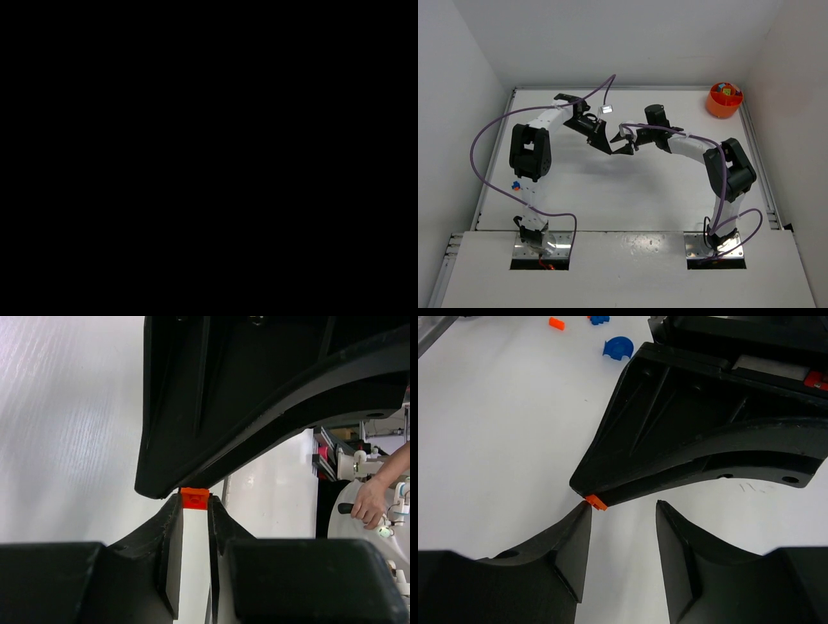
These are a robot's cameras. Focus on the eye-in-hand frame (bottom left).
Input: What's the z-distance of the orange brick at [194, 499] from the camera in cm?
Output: 14.4
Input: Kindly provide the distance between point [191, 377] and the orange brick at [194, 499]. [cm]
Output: 7.0
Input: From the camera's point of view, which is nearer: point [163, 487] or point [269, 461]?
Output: point [163, 487]
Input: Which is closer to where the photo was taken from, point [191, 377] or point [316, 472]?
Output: point [191, 377]
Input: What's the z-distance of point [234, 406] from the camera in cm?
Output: 9.1
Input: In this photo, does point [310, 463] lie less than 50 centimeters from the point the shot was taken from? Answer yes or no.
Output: no
